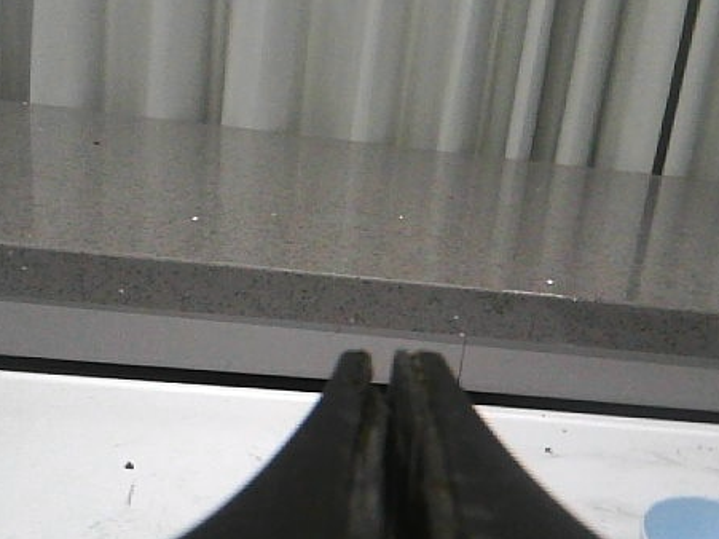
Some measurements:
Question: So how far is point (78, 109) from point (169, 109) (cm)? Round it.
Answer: The distance from point (78, 109) to point (169, 109) is 12 cm.

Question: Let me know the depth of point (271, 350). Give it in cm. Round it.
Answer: The z-distance from the camera to point (271, 350) is 60 cm.

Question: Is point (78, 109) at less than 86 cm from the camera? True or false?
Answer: false

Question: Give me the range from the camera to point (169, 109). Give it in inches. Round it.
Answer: The distance from the camera to point (169, 109) is 45 in.

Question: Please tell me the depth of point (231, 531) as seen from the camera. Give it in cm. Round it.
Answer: Point (231, 531) sits 7 cm from the camera.

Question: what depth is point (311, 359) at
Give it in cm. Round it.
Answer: Point (311, 359) has a depth from the camera of 61 cm.

